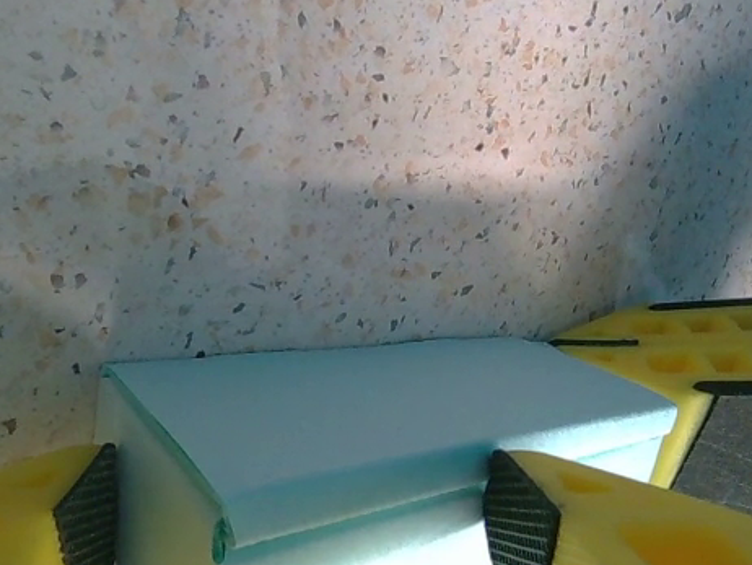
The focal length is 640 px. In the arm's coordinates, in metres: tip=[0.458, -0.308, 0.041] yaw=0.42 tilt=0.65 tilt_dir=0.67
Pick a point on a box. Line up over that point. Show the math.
Box: at (380, 420)
Spot straight below the gripper: (308, 479)
Offset right in the image ≈ 0.012 m
Offset up in the image ≈ 0.007 m
Image right, in the arm's axes = (cos(yaw), sin(yaw)) = (cos(0.42), sin(0.42)) = (0.913, 0.408)
Image up, in the arm's axes = (-sin(yaw), cos(yaw)) = (-0.408, 0.913)
Move = offset right × image right + offset up × image up = 0.012 × (0.913, 0.408) + 0.007 × (-0.408, 0.913) = (0.008, 0.011) m
New position = tip + move = (0.458, -0.308) + (0.008, 0.011) = (0.466, -0.297) m
Distance to move = √(0.008² + 0.011²) = 0.014 m
Lined up already (within 0.02 m)? 0.014 < 0.02, so yes
